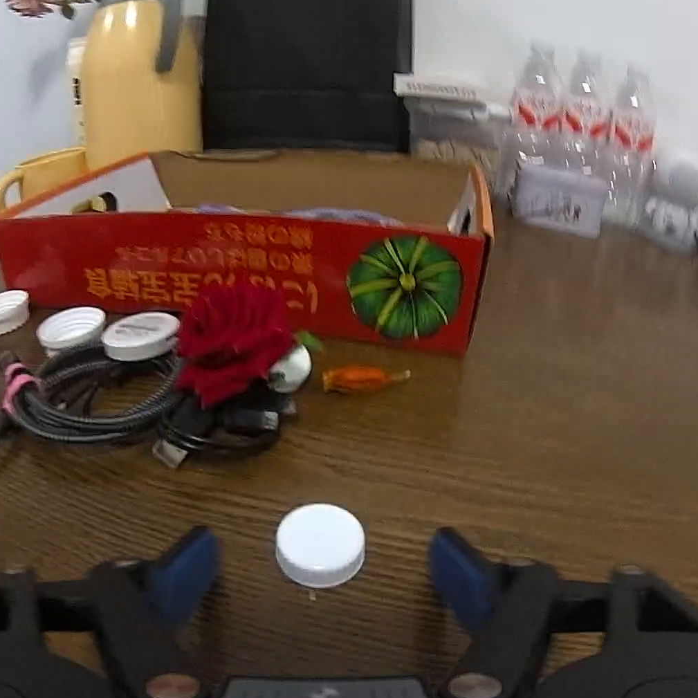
[request] Which one is deeper in the image, the red fabric rose at pixel (236, 345) or the orange wrapped sweet at pixel (365, 378)?
[reply] orange wrapped sweet
[request] Which one is deeper in the image, the round white plastic cap at pixel (320, 544) or the brown wood-grain table at pixel (602, 442)?
[reply] brown wood-grain table
[request] How wide should I open the fingers to get around the round white plastic cap at pixel (320, 544)? Report lengths in inches. Number only.
[reply] 1.2
[request] Length of the straight line joining the brown wood-grain table at pixel (602, 442) and the round white plastic cap at pixel (320, 544)? Report lengths in inches. Number only.
[reply] 5.9
